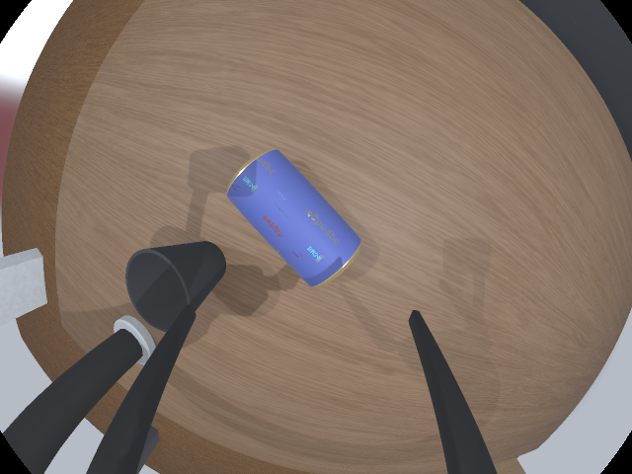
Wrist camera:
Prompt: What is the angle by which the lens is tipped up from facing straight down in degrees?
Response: 9

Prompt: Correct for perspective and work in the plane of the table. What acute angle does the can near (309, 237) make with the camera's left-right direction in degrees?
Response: 47

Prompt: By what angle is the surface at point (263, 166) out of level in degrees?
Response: 26

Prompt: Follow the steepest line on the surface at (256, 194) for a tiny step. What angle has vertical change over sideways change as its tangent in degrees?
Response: 8

